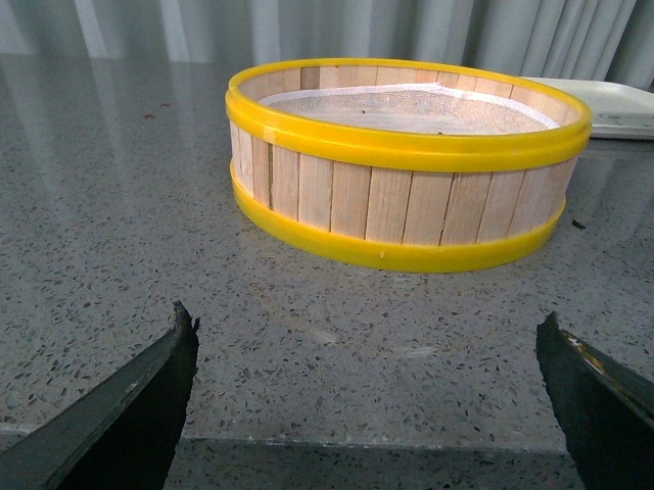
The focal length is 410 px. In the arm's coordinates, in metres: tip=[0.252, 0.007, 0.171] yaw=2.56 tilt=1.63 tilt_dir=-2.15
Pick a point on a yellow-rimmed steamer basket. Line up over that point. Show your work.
Yellow-rimmed steamer basket: at (362, 196)
Where the gripper would land: (352, 455)
Error right in the picture: about 0.008 m
Error up in the picture: about 0.092 m
Picture right, in the arm's axes = (cos(yaw), sin(yaw)) = (cos(2.56), sin(2.56)) = (-0.836, 0.549)
Picture up, in the arm's axes = (-sin(yaw), cos(yaw)) = (-0.549, -0.836)
Move = error right * picture right + error up * picture up = 0.008 * (-0.836, 0.549) + 0.092 * (-0.549, -0.836) = (-0.057, -0.073) m
Target = tip + move = (0.252, 0.007) + (-0.057, -0.073) = (0.195, -0.066) m
Distance to move = sqrt((-0.057)^2 + (-0.073)^2) = 0.093 m
Lined up already (within 0.02 m)? 0.093 >= 0.02, so no
